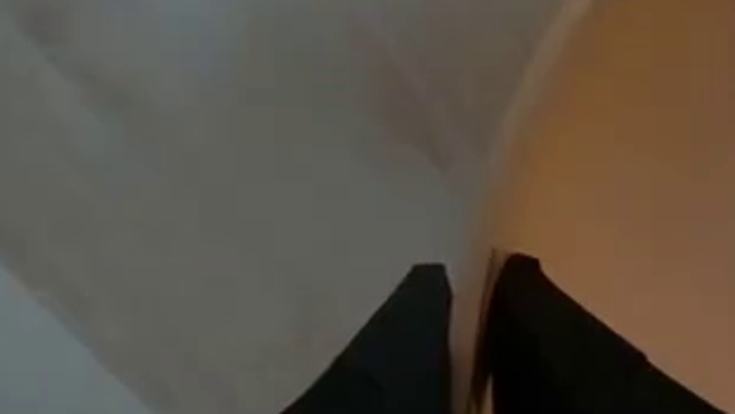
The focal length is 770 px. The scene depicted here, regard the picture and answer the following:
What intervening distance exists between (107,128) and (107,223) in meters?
0.02

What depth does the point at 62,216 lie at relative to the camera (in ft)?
0.54

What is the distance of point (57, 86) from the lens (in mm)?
154

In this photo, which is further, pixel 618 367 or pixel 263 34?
pixel 263 34

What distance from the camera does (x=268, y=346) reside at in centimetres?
16.9

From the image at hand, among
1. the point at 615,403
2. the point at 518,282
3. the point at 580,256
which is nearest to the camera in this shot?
the point at 615,403

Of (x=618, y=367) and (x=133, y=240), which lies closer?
(x=618, y=367)

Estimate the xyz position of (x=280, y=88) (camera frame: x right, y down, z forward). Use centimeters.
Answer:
(-1.7, -2.3, 14.7)

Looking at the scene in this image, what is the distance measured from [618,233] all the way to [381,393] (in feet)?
0.21

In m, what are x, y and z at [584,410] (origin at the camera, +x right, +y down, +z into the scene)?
(0.018, 0.017, 0.064)

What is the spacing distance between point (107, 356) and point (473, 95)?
101 mm

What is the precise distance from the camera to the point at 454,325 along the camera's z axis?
8.3 cm

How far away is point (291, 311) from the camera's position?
16.5 centimetres

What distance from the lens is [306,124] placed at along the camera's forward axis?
149 millimetres

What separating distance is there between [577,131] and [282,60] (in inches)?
2.31

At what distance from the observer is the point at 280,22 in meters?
0.14

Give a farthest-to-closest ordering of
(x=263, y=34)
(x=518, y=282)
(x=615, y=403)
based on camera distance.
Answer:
(x=263, y=34) > (x=518, y=282) > (x=615, y=403)

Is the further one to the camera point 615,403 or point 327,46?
point 327,46

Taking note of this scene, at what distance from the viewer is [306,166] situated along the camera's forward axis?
0.15m

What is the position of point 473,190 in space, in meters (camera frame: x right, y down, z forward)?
(0.021, -0.003, 0.148)

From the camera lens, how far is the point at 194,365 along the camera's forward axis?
174 mm
